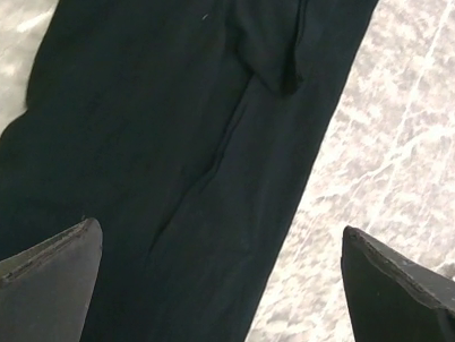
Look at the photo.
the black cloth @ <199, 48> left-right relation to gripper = left
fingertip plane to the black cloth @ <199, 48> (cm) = 21.6
